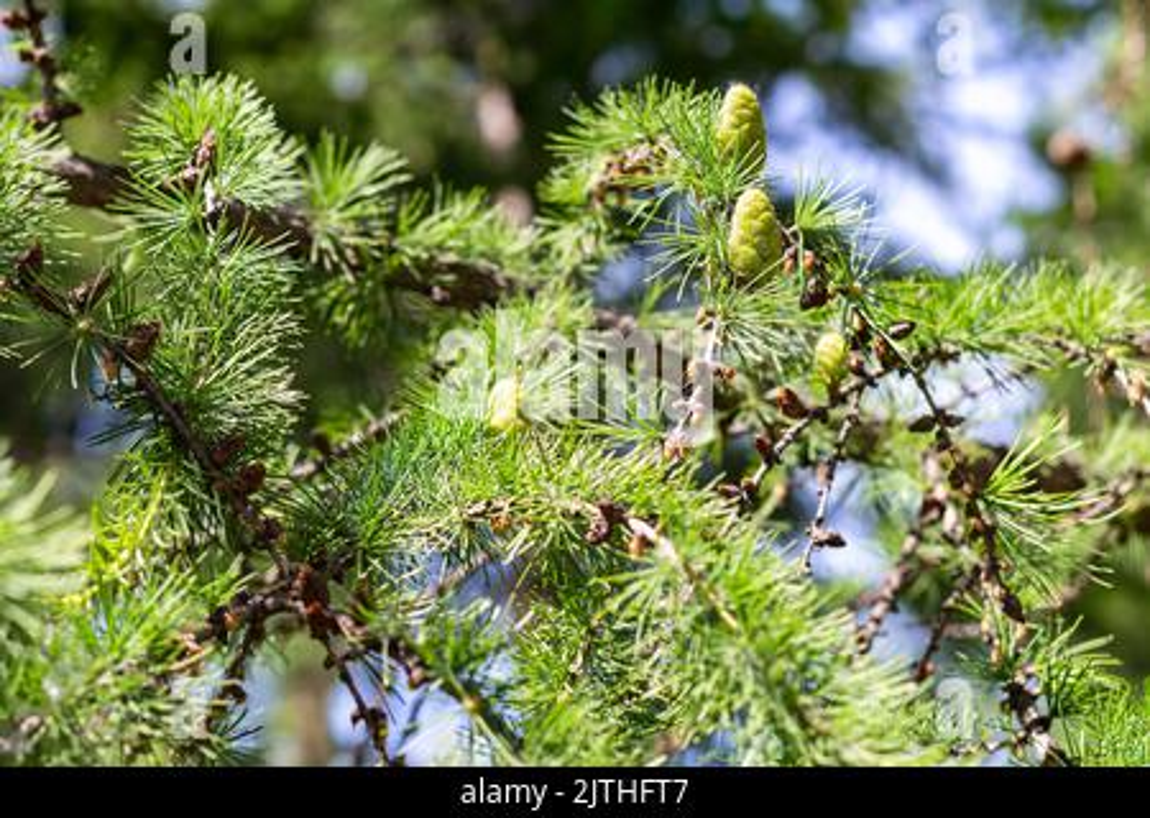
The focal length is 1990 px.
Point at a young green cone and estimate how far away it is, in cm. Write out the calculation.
Pixel: (755, 236)
Endpoints: (752, 277), (757, 187)
Size in the image = √((757 − 752)² + (277 − 187)²) = 90 px
True size ≈ 2.9 cm
Depth = focal length × true size ÷ size in the image = 1990 × 2.9 ÷ 90 = 64.1 cm
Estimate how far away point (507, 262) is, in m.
0.84
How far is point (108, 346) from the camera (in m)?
0.63
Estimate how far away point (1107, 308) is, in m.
0.75
